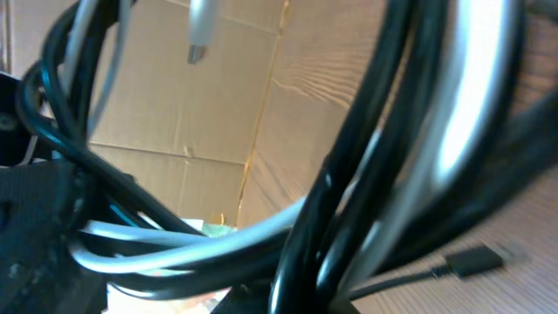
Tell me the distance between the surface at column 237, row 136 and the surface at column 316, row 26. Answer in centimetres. 38.4 cm
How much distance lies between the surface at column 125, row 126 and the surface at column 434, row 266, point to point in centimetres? 73.2 cm
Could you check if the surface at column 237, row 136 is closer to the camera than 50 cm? no
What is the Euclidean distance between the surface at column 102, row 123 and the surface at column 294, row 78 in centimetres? 49.3 cm
